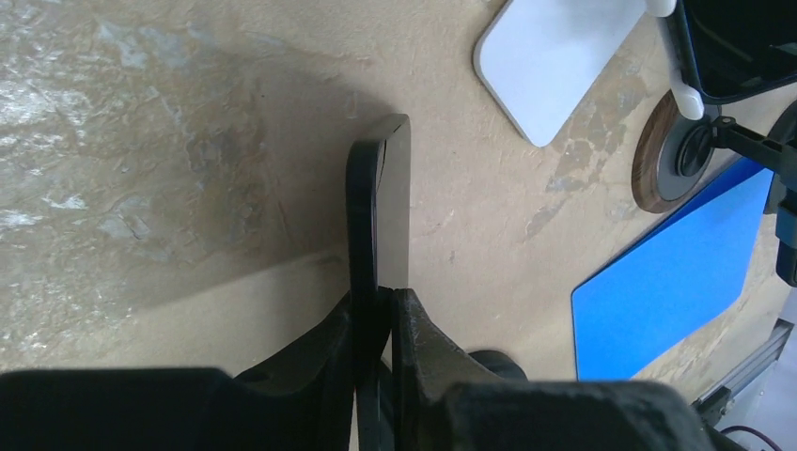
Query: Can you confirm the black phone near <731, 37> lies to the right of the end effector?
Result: yep
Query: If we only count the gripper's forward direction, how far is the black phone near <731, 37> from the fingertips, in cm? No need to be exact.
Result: 5 centimetres
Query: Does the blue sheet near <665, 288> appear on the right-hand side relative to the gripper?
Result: yep
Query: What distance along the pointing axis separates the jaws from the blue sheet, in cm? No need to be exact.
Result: 11 centimetres
